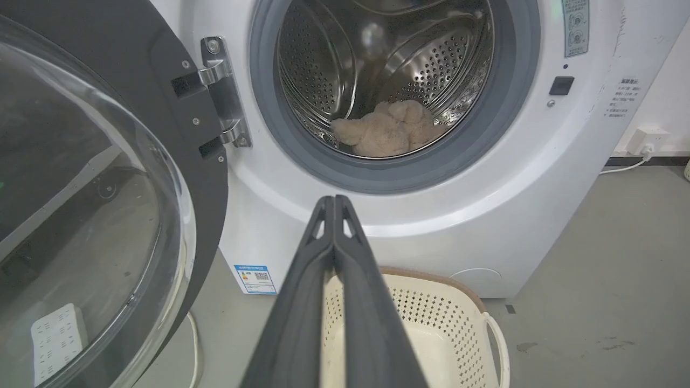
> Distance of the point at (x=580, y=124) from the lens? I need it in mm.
312 millimeters
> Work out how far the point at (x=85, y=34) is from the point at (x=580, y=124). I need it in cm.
50.6 centimeters
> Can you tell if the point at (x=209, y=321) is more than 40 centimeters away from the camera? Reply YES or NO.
YES
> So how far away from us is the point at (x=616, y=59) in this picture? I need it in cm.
26.2 centimeters
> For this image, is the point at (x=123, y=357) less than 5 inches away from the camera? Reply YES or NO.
NO
